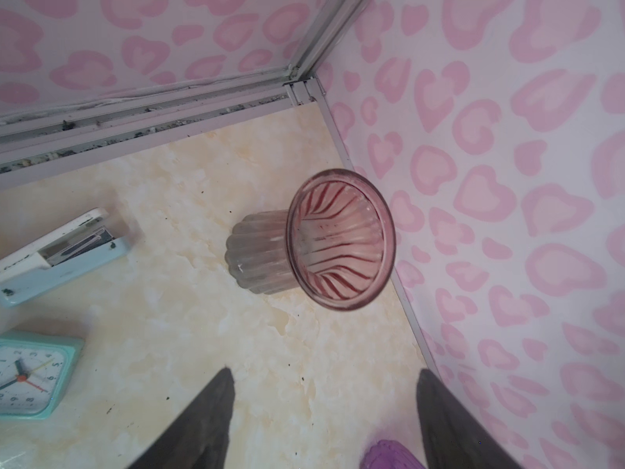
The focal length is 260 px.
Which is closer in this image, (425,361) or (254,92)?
(254,92)

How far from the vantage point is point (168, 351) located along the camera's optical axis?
1.035ft

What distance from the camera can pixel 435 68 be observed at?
323 millimetres

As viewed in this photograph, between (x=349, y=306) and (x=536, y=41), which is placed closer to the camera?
(x=349, y=306)

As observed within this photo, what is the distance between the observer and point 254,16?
0.335 meters

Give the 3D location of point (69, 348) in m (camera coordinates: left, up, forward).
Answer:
(0.226, -0.100, 0.253)

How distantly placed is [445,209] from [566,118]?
6.53 inches

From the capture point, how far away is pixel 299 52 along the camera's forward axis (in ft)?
1.448

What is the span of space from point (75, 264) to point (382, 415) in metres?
0.480

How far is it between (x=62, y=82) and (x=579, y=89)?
1.741 feet

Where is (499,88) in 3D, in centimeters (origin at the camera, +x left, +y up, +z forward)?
(-20.7, 15.0, 28.1)

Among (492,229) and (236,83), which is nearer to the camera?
(492,229)

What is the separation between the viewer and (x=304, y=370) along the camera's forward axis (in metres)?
0.393

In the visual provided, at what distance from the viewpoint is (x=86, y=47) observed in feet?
0.901

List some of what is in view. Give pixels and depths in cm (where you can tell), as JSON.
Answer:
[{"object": "clock", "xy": [18, 375], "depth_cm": 23.8}, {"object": "stapler", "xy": [54, 256], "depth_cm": 25.6}, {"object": "pink vase", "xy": [338, 239]}]

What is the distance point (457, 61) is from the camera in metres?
0.301

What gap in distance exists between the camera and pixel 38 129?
311 mm

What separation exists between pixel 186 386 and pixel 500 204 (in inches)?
17.50
